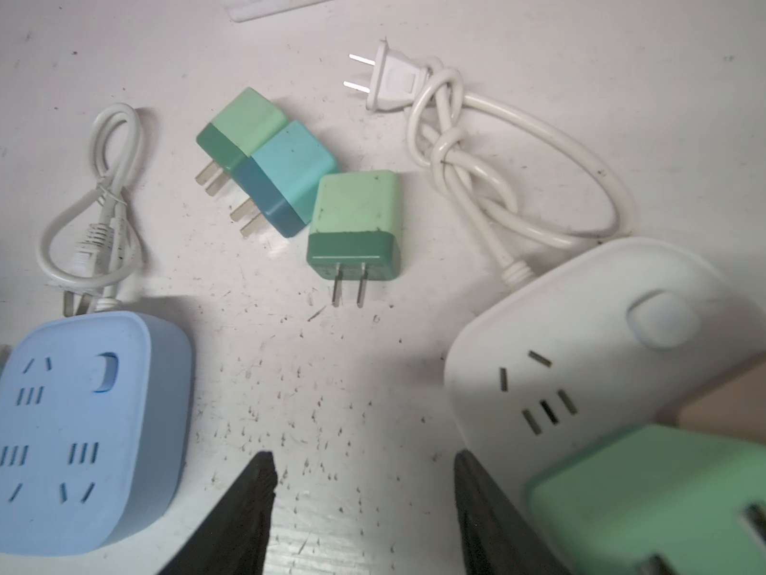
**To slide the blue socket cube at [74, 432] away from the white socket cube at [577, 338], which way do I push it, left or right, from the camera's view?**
Left.

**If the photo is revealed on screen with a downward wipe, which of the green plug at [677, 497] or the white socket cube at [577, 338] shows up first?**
The white socket cube.

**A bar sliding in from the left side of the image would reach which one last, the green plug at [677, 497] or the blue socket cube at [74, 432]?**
The green plug.

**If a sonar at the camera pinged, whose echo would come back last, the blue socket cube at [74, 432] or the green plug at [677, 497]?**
The blue socket cube.

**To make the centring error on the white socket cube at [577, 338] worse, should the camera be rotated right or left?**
Left.

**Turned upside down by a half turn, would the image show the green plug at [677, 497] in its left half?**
Yes.

